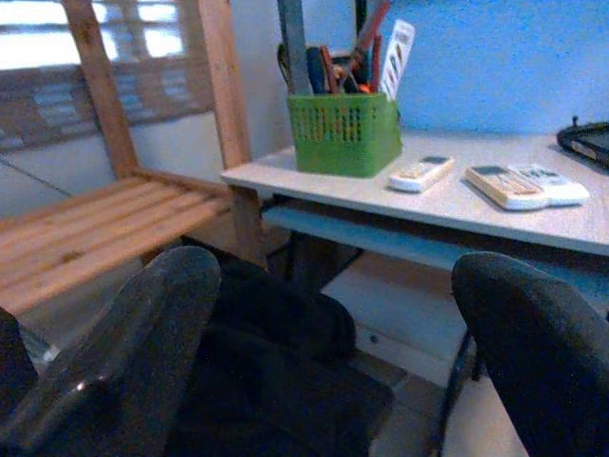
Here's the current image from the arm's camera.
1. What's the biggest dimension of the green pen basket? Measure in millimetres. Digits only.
173
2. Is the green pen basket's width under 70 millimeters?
No.
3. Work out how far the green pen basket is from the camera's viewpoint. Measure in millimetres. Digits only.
552
